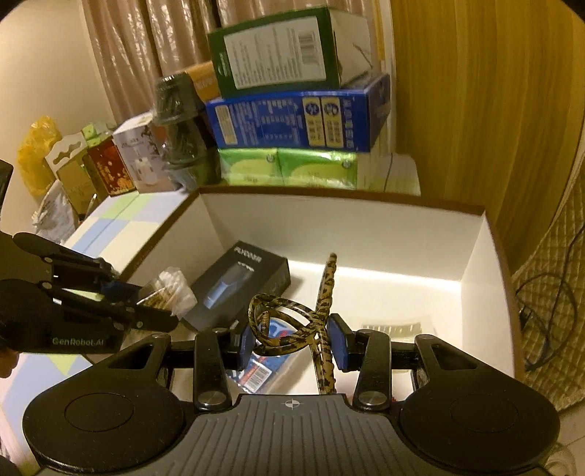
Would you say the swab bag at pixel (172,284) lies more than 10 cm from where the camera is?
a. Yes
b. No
a. Yes
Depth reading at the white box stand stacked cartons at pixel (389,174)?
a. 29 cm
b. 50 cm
b. 50 cm
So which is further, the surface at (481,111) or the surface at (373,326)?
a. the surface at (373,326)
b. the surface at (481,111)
b. the surface at (481,111)
